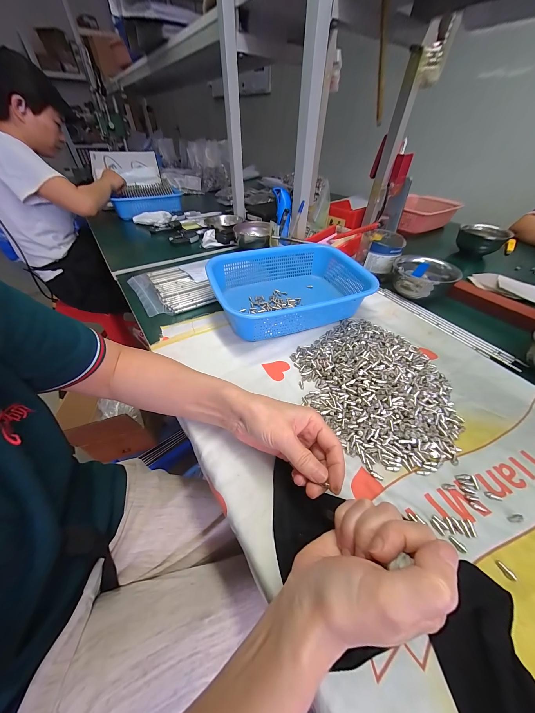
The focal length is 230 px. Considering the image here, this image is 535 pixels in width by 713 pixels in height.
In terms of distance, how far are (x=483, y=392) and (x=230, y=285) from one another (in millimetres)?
463

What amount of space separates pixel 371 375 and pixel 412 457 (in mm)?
108

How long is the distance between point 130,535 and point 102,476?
11.4 cm

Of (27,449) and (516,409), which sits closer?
(27,449)

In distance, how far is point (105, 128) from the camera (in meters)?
1.56

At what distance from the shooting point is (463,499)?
228 millimetres

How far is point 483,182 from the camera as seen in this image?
3.311 feet

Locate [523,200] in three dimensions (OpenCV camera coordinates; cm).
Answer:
(114.4, -69.8, 101.1)

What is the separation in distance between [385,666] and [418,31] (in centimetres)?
102.0

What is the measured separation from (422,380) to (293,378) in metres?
0.18

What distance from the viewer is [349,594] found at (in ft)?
0.40

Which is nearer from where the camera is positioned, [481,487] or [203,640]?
[481,487]

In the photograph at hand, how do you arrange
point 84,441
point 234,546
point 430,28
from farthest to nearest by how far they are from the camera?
point 84,441 > point 430,28 > point 234,546

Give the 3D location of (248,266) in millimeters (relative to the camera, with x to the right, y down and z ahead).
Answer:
(-40, -190, 477)

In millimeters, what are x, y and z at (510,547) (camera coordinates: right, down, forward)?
(216, 170, 201)

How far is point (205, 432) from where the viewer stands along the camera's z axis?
0.890 feet

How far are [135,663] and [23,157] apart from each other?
115.8 cm

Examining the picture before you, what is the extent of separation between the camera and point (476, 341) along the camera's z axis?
392mm

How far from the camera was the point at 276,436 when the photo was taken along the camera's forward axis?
0.20m

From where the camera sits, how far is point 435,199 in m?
0.86

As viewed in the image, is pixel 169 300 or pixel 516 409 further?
pixel 169 300

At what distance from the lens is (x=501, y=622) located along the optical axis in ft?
0.53

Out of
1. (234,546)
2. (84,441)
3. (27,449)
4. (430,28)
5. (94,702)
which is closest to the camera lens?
(27,449)
